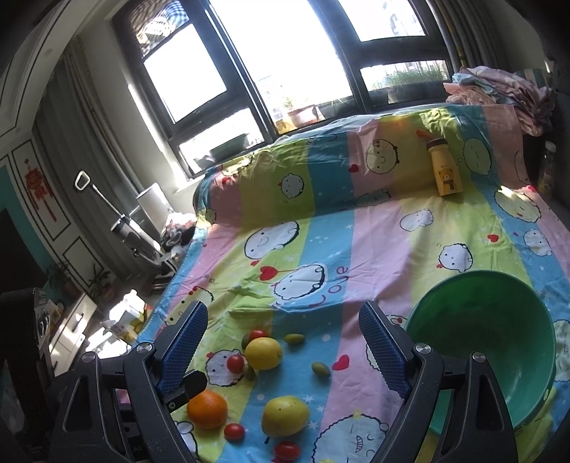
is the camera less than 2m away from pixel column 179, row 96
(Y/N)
Y

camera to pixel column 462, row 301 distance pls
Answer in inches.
8.6

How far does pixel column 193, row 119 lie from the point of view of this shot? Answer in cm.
115.9

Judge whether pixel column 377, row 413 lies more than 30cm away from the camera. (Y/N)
N

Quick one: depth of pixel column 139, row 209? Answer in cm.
135.3

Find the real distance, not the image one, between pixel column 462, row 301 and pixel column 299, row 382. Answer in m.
0.258

